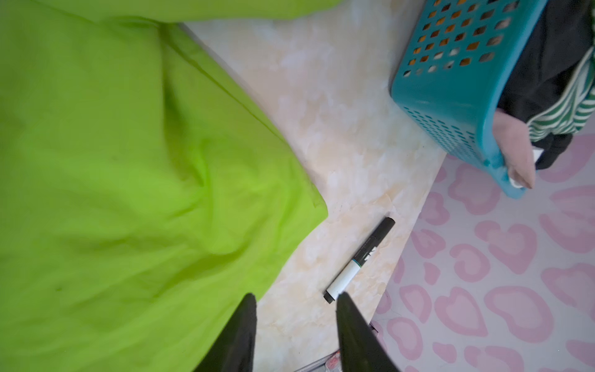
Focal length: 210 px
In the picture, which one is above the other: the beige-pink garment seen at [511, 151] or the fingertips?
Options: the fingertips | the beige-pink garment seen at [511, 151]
the beige-pink garment seen at [511, 151]
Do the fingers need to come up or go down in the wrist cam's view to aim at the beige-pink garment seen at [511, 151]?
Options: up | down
up
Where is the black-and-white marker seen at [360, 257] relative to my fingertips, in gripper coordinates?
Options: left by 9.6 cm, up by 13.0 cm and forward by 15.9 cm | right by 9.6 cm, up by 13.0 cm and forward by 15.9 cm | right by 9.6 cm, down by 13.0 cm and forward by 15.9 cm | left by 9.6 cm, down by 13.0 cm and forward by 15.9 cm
right by 9.6 cm, down by 13.0 cm and forward by 15.9 cm
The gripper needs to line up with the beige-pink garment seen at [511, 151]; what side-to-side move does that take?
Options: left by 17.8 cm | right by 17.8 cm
right by 17.8 cm
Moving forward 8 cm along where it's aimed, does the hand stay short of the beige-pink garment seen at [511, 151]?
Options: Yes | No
Yes
